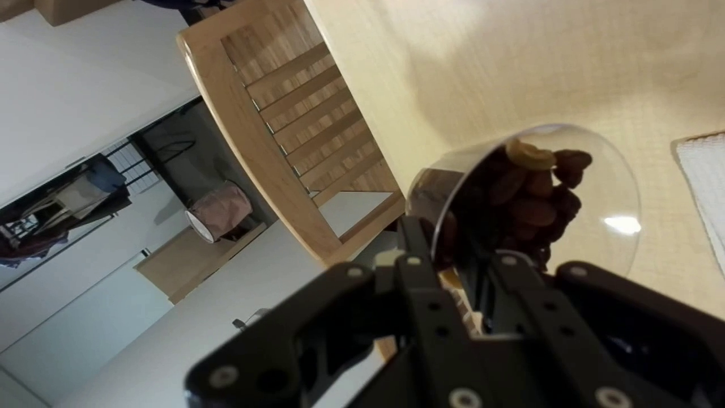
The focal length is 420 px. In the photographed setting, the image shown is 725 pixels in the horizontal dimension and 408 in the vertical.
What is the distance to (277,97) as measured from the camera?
28.13 inches

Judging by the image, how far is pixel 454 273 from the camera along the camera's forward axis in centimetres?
16.7

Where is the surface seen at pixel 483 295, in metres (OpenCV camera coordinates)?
(0.037, 0.029, 0.131)

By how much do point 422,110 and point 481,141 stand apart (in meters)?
0.083

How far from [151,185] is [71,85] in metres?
2.857

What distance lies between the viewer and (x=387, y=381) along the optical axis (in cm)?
8.4

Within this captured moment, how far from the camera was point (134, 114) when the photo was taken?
2.002 metres

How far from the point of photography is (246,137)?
26.85 inches

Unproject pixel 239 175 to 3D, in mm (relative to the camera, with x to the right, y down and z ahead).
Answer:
(-1020, -234, 3370)

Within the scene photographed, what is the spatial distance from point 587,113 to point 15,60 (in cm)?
219.0

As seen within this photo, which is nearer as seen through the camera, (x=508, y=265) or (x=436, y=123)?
(x=508, y=265)

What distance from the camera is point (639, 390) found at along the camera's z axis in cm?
7.5

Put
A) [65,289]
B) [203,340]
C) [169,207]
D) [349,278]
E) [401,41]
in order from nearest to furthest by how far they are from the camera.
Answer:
[349,278] → [401,41] → [203,340] → [65,289] → [169,207]

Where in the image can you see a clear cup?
(603, 195)

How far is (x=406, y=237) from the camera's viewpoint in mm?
152

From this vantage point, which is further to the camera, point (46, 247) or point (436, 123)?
point (46, 247)

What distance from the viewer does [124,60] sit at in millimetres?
1965

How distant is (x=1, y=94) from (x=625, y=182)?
2.240 m
